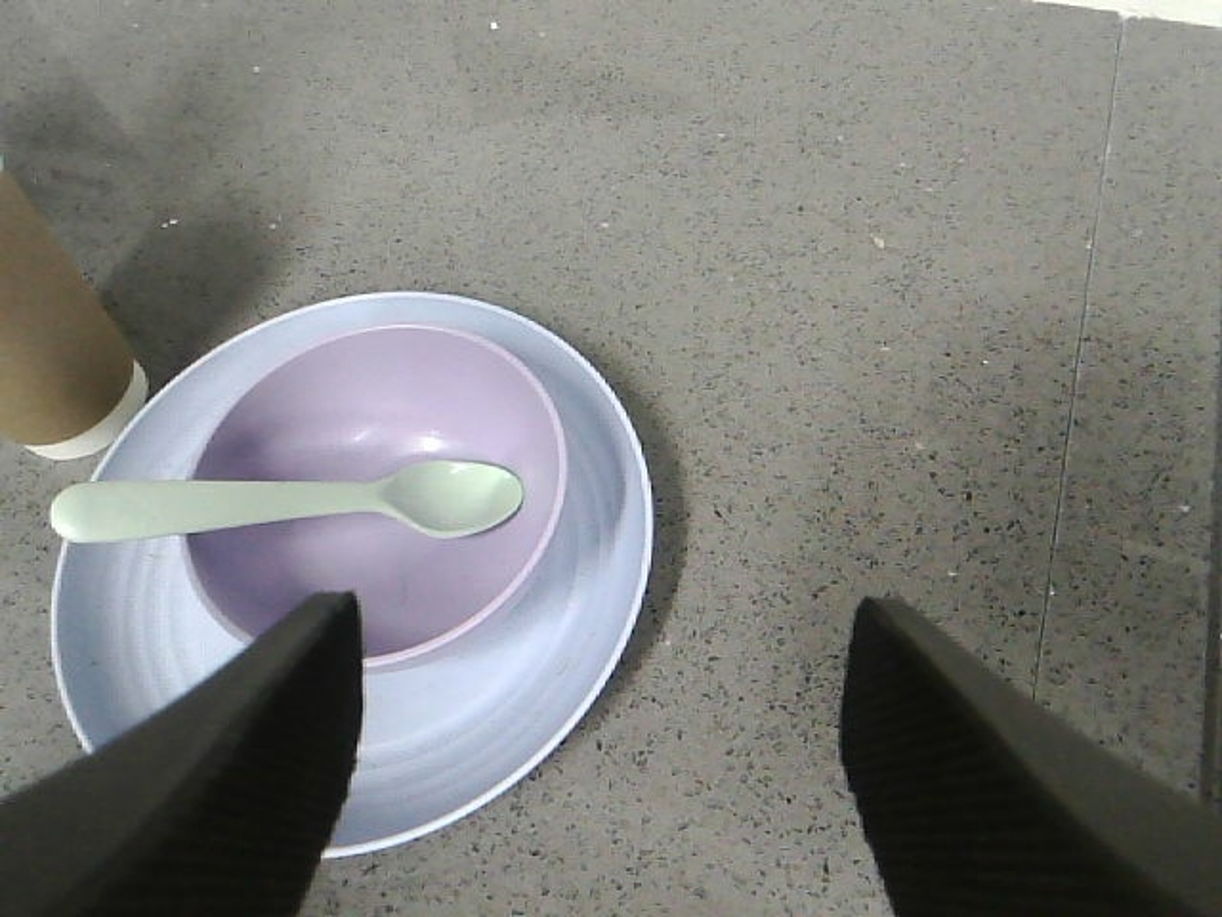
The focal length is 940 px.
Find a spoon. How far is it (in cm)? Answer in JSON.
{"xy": [443, 497], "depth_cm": 36.4}
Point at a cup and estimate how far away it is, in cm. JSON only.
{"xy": [73, 383], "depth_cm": 39.5}
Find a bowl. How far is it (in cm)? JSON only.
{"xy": [379, 400], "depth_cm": 38.7}
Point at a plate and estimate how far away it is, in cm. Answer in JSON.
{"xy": [461, 725], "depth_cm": 33.3}
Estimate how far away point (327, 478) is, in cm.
38.0
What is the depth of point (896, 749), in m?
0.097
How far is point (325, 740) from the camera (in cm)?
9.7
